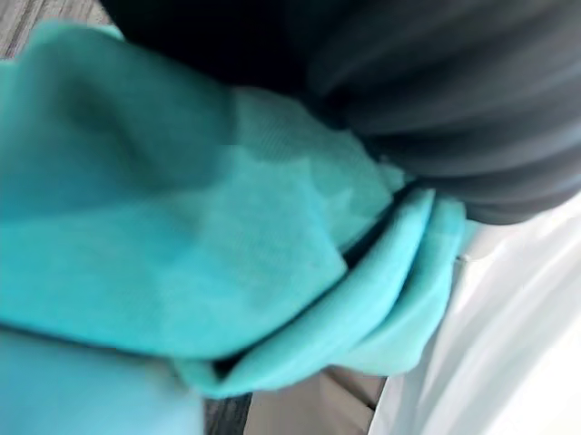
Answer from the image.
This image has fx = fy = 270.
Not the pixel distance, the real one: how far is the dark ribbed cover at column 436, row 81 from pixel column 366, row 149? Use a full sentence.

The distance of the dark ribbed cover at column 436, row 81 from pixel column 366, row 149 is about 24 mm.

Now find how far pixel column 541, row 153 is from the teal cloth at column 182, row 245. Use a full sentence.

The actual distance between the teal cloth at column 182, row 245 and pixel column 541, row 153 is close to 88 mm.

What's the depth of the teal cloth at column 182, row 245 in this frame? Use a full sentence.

The teal cloth at column 182, row 245 appears at a camera distance of 62 mm.

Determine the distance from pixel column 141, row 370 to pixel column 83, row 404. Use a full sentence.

distance from pixel column 141, row 370 to pixel column 83, row 404 is roughly 19 mm

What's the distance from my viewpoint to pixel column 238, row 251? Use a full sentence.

Pixel column 238, row 251 lies at roughly 66 mm from the camera.

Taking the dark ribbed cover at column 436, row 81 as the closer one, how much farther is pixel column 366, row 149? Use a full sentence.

Pixel column 366, row 149 is farther from the camera than the dark ribbed cover at column 436, row 81 by 21 mm.

